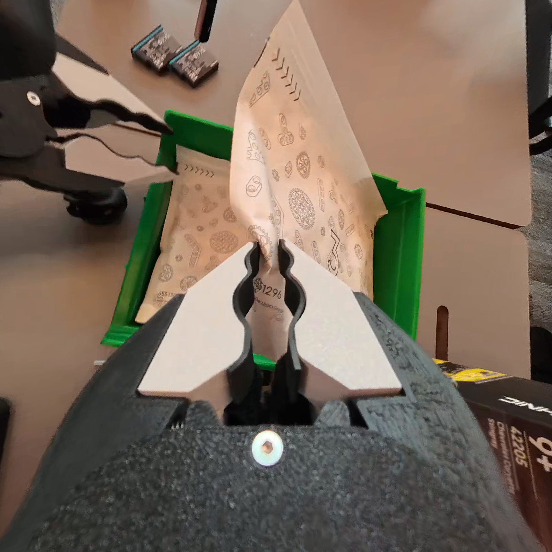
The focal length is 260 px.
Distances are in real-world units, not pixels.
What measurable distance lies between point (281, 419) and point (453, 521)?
10.95 inches

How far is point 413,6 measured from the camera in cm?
45.2

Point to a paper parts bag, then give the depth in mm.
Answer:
[294,149], 179 mm

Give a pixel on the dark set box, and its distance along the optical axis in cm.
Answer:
(524, 429), 17.1 cm

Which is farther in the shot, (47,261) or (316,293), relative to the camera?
(47,261)

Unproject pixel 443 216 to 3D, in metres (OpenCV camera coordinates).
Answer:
(0.265, -0.096, 0.416)

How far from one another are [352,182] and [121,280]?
27.5cm

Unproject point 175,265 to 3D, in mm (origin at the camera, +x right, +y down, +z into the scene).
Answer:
(-109, -12, 275)

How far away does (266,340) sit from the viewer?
6.99 inches

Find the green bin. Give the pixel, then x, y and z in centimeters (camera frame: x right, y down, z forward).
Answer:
(401, 239), at (14.5, -4.3, 30.4)

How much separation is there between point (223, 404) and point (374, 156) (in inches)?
16.75

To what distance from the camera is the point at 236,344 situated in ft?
0.249

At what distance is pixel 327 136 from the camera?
198mm

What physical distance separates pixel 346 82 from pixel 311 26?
10.4 centimetres

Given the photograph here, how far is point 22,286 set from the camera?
0.274 m

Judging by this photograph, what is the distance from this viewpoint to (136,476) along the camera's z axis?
0.046 metres

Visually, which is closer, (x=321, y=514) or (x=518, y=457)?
(x=321, y=514)

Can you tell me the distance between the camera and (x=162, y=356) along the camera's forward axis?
2.82 inches

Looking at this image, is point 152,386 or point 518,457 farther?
point 518,457

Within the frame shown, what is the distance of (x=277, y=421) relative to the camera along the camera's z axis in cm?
29.3
